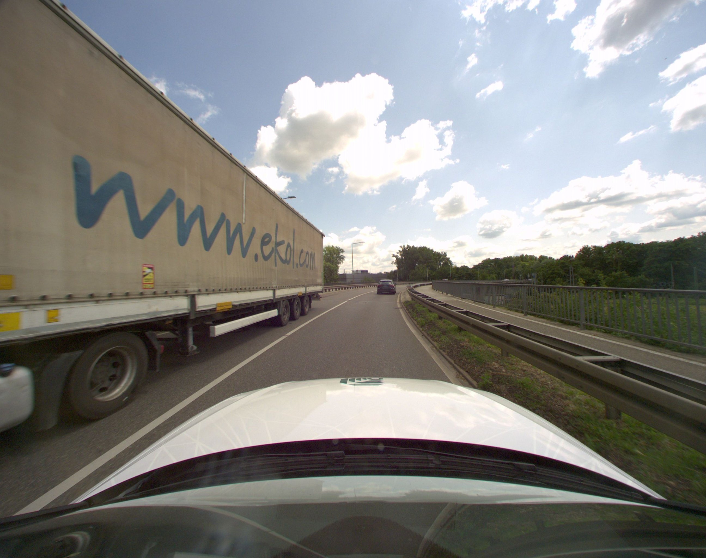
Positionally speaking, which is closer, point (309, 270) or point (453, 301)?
point (309, 270)

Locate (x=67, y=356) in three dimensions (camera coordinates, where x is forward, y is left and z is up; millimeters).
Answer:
(2711, 2985, -798)

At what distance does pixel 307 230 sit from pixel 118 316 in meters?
8.77

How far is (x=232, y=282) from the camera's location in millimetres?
5393

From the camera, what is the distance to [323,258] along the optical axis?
14448 millimetres

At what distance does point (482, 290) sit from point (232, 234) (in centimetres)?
1079

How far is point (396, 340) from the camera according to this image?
6781 mm

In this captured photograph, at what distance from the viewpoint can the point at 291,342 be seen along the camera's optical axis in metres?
6.75

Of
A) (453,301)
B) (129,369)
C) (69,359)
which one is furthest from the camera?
(453,301)

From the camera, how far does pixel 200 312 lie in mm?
4437

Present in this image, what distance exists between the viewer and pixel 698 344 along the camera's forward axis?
4.02 meters

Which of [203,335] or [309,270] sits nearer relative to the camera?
[203,335]

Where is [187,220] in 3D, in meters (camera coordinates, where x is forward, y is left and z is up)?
(4.17, 2.68, 0.88)

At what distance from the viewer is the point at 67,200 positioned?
257 centimetres

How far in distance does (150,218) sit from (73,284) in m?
1.24

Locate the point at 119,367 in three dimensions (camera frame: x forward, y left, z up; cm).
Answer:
(303, 273, -102)

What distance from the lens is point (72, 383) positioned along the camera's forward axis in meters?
2.52

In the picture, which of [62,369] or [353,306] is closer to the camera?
[62,369]

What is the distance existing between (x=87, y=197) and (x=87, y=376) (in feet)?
5.90

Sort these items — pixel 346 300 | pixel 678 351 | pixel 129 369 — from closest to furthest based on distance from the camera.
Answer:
pixel 129 369 < pixel 678 351 < pixel 346 300

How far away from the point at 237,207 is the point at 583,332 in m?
7.98

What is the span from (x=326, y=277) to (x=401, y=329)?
762cm

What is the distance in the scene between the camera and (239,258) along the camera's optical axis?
5.76 m
